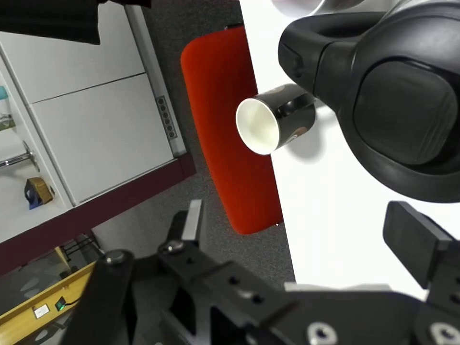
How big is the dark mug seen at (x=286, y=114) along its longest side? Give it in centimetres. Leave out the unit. 12.5
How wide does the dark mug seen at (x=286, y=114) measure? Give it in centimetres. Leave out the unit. 8.1
